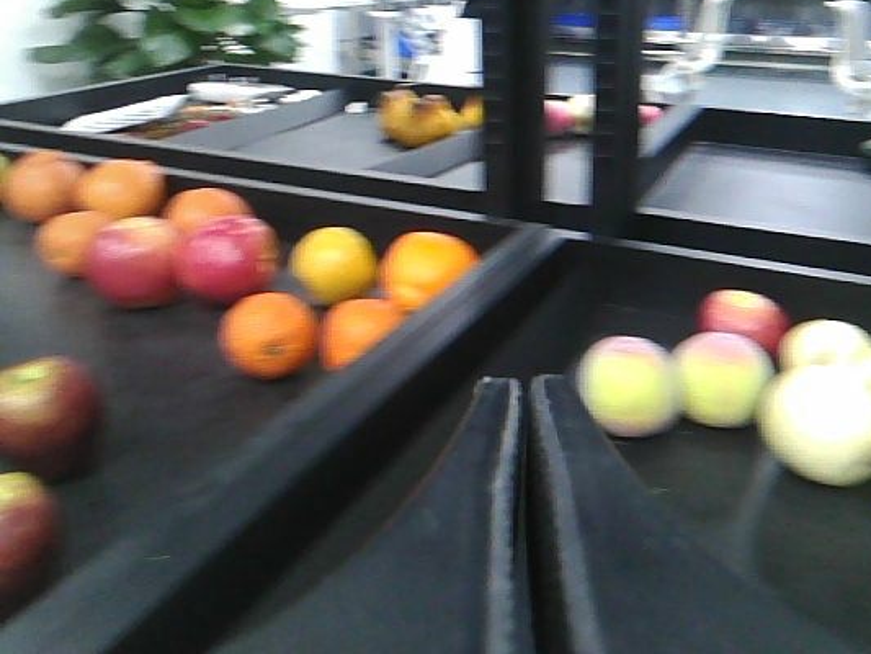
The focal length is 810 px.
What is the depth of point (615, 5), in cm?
81.1
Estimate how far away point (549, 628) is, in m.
0.089
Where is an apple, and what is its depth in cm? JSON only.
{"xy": [226, 260], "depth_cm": 81.0}
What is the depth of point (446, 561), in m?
0.071
